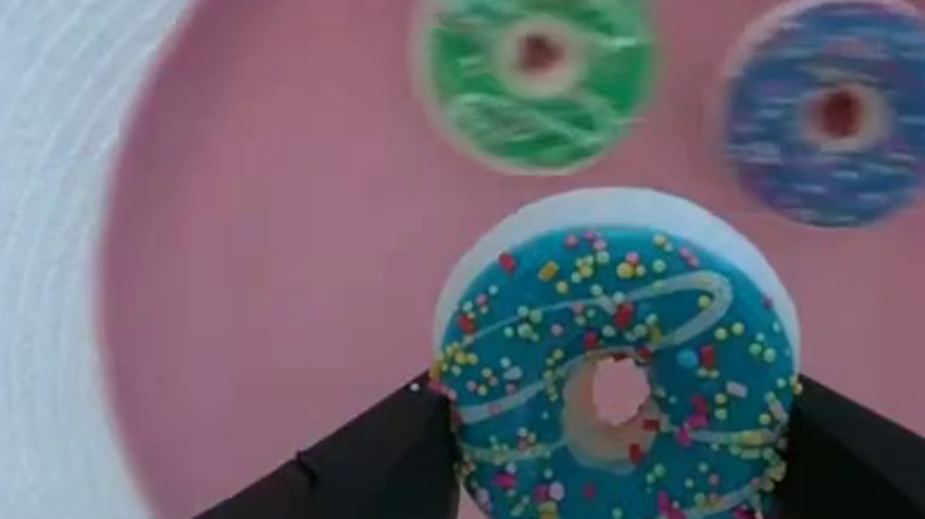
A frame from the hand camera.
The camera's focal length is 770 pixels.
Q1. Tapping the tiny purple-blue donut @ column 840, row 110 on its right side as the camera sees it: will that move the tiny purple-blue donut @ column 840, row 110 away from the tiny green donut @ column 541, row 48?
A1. no

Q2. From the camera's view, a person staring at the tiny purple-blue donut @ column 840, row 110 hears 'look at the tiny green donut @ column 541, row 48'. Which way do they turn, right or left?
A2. left

